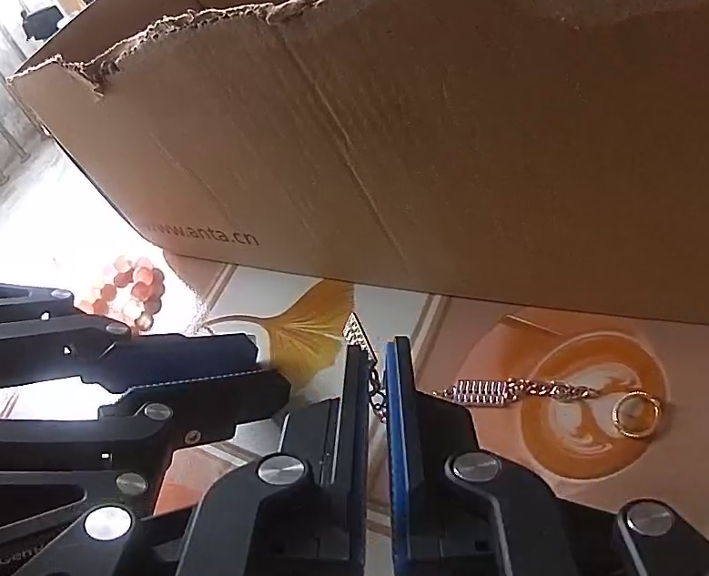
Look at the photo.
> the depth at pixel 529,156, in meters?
Estimated at 0.11 m.
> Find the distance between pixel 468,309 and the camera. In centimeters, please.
Looks like 18 cm.
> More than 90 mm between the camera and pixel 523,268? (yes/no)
Yes.
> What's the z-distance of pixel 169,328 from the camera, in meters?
The camera is 0.23 m from pixel 169,328.
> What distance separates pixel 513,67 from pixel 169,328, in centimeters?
~19 cm
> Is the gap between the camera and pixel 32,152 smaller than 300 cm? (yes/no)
Yes.
